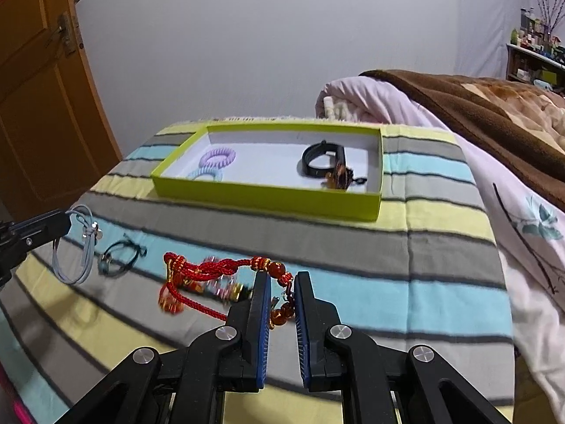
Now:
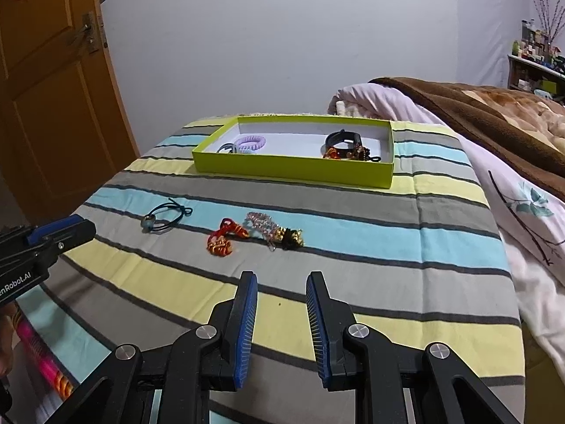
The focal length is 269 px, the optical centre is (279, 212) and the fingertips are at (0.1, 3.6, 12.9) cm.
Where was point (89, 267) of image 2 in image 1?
[50, 311]
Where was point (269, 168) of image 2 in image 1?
[234, 195]
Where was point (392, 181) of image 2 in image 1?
[379, 211]
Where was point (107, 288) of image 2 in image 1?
[65, 340]
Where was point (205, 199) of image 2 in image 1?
[163, 234]
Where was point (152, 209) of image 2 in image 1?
[109, 246]
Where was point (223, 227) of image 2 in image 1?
[176, 276]
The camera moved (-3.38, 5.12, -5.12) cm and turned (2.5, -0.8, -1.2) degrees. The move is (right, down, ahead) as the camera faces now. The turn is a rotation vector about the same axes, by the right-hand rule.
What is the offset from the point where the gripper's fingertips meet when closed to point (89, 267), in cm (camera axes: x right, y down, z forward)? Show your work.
Match in image 1: (50, 311)
Lens distortion: too large to triangulate
Depth ≈ 25.4 cm
Right of the camera ≈ -22.4 cm
Down from the camera ≈ 6.4 cm
Offset = (right, down, depth) - fingertips = (-22.4, 6.4, 25.4) - (0.1, 3.6, 12.9) = (-22.5, 2.8, 12.5) cm
Would closing now pinch that exact spot? no
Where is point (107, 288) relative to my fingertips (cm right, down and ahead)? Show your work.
Match in image 1: (65, 340)
Lens distortion: too large to triangulate
Depth ≈ 22.8 cm
Right of the camera ≈ -17.8 cm
Down from the camera ≈ 7.9 cm
Offset = (right, down, depth) - fingertips = (-17.8, 7.9, 22.8) - (0.1, 3.6, 12.9) = (-17.9, 4.3, 9.9) cm
Would closing now pinch that exact spot? no
